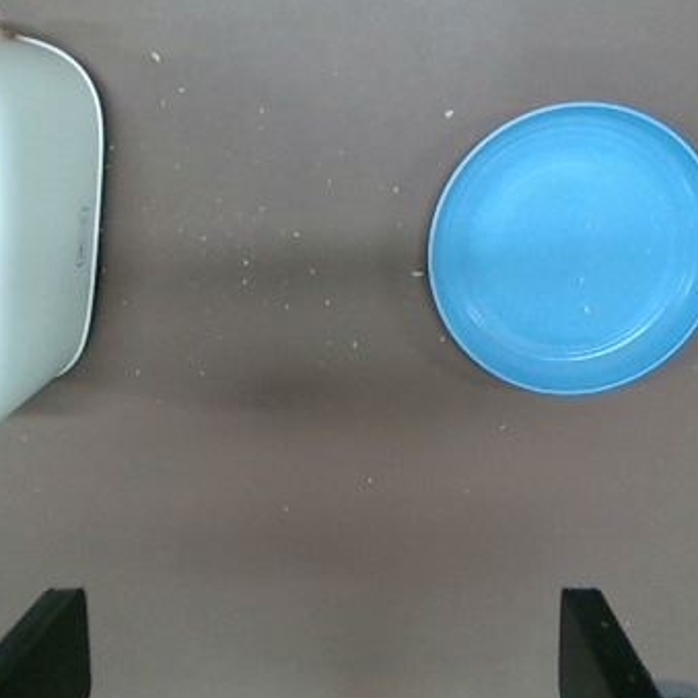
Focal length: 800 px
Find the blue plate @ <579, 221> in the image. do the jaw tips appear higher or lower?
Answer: The jaw tips are lower in the image.
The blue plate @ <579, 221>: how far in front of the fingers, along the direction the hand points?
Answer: 38.9 centimeters more.
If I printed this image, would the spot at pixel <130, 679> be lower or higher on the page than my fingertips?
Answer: The spot at pixel <130, 679> is lower in the image.
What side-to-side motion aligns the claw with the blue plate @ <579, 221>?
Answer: That's 14.8 centimeters right.
